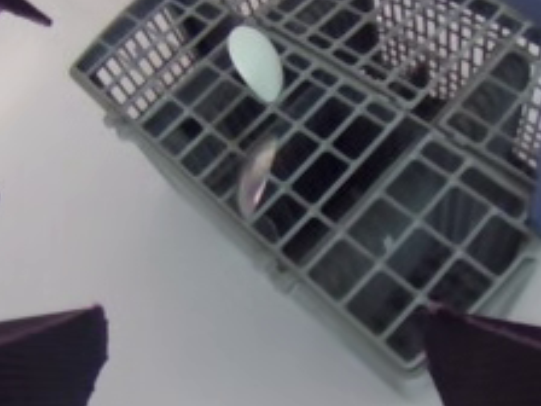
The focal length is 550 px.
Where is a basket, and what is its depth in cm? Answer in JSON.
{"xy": [387, 230], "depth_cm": 17.8}
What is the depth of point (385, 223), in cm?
18.0
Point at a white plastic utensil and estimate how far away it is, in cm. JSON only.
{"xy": [254, 54], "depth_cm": 19.9}
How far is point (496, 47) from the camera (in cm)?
20.2
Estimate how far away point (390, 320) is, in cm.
16.2
